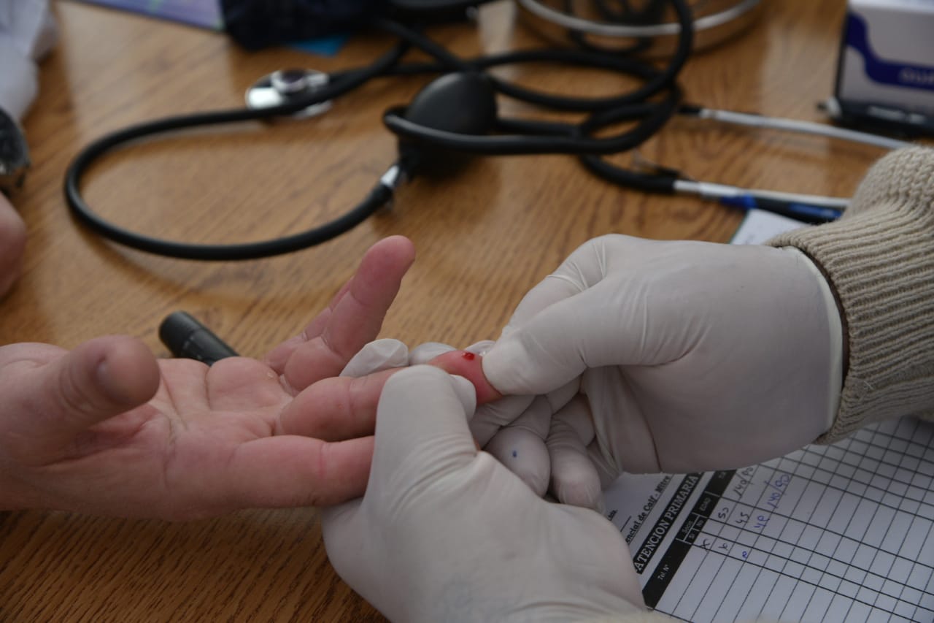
Measured across, the black rubber bulb comes to 1.7 in.
Depth comparison of the white latex glove at (671,359) and the black rubber bulb: the farther is the black rubber bulb.
The physical length of the stethoscope chest piece comes to roughly 1.9 in.
The camera is separated from the stethoscope chest piece by 31.2 in.
The white latex glove at (671,359) and the black rubber bulb at (449,116) are 9.7 in apart.
